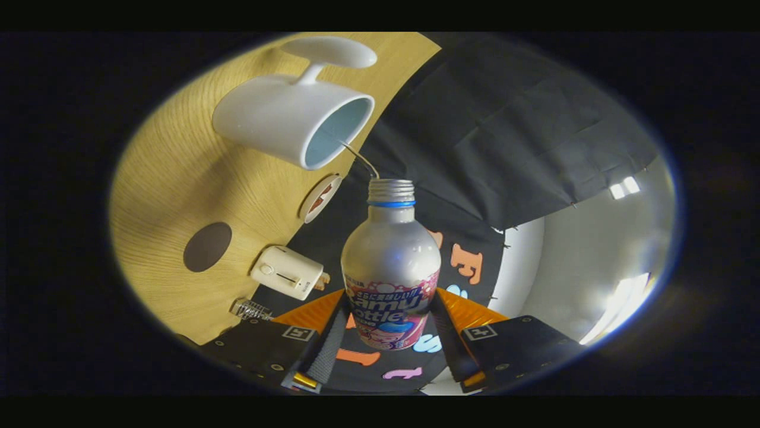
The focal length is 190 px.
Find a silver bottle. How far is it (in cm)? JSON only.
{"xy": [392, 254], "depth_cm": 9.9}
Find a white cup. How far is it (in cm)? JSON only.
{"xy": [286, 115], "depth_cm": 7.6}
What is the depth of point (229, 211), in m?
0.179
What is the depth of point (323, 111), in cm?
7.5
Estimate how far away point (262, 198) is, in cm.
25.2
